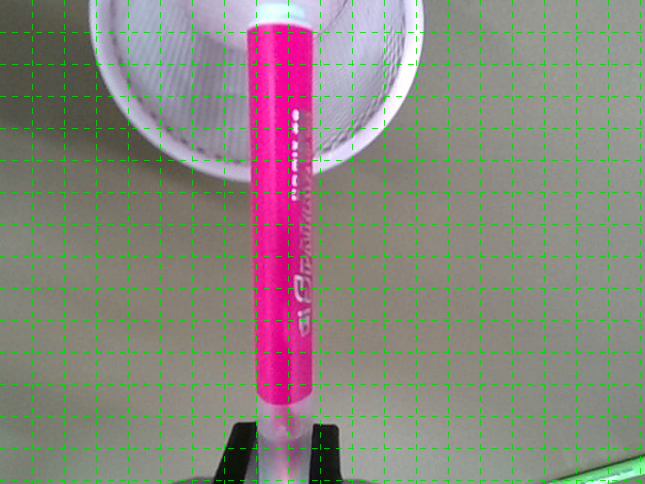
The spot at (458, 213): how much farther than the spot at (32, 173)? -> ~45 millimeters
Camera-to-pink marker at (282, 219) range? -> ~126 millimeters
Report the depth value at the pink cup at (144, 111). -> ~186 millimeters
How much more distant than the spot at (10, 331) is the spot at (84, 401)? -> ~58 millimeters
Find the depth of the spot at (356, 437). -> ~490 millimeters
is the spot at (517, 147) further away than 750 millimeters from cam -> no
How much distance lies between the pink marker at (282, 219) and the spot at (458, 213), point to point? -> ~223 millimeters
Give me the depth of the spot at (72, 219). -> ~306 millimeters
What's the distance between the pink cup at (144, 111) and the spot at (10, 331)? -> ~250 millimeters
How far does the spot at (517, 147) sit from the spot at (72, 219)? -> ~247 millimeters
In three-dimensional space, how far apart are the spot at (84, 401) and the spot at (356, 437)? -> ~229 millimeters
